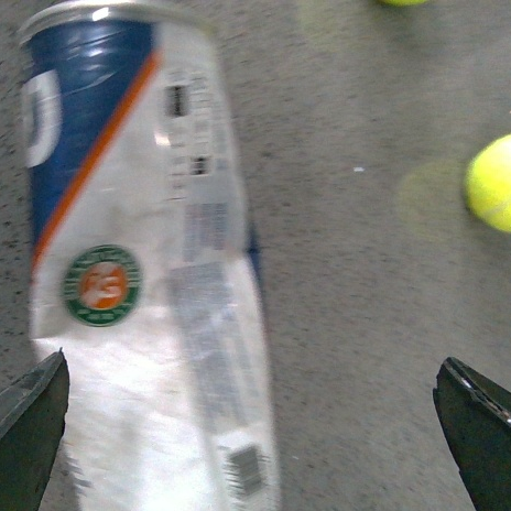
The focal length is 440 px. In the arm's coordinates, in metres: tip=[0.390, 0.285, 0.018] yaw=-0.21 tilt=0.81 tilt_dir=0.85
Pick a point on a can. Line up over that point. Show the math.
Can: at (144, 276)
Where the gripper would land: (155, 357)
Offset right in the picture: about -0.007 m
Offset up in the picture: about 0.027 m
Picture right, in the arm's axes = (cos(yaw), sin(yaw)) = (cos(-0.21), sin(-0.21)) = (0.978, -0.208)
Picture up, in the arm's axes = (-sin(yaw), cos(yaw)) = (0.208, 0.978)
Move = offset right * picture right + offset up * picture up = -0.007 * (0.978, -0.208) + 0.027 * (0.208, 0.978) = (-0.001, 0.028) m
New position = tip + move = (0.390, 0.285) + (-0.001, 0.028) = (0.389, 0.313) m
Length of the move = sqrt((-0.001)^2 + 0.028^2) = 0.028 m
Lined up before moving (within 0.02 m)? 0.028 >= 0.02, so no
